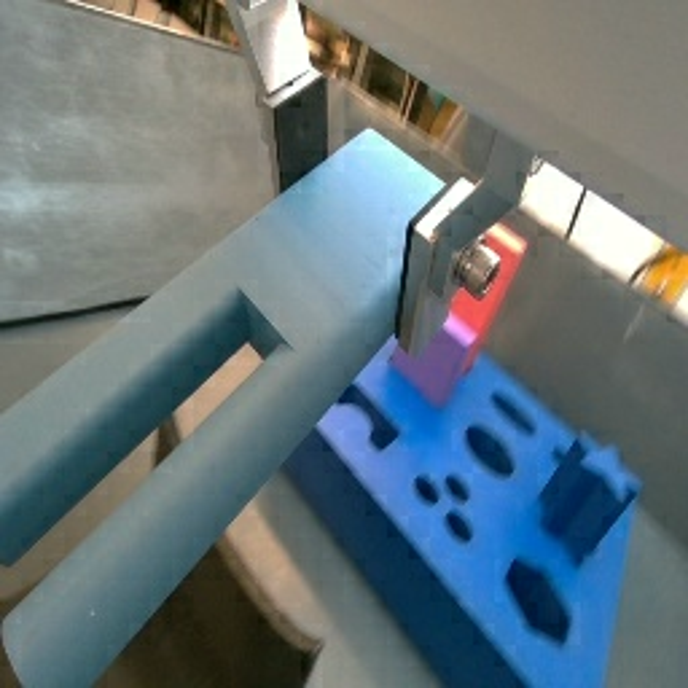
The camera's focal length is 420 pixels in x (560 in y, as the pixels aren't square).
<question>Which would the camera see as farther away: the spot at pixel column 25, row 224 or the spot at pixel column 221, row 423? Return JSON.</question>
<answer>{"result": "spot at pixel column 25, row 224"}</answer>
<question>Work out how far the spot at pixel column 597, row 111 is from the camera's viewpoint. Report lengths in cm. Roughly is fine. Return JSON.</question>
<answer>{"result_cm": 9}</answer>
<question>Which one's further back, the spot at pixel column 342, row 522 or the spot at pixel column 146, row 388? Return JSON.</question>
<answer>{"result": "spot at pixel column 342, row 522"}</answer>
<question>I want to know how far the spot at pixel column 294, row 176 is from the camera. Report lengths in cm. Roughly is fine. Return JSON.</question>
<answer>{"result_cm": 22}</answer>
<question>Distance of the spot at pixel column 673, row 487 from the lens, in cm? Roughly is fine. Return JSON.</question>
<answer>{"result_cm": 43}</answer>
